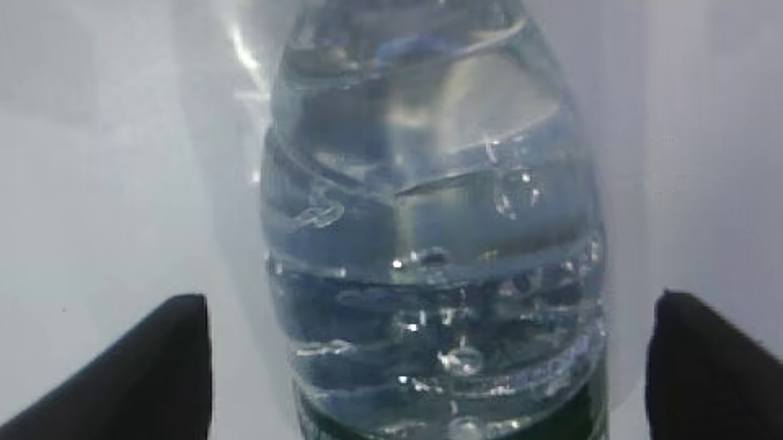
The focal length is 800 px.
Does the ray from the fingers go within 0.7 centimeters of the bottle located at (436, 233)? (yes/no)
No
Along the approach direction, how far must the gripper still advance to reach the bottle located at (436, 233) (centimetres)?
1.2
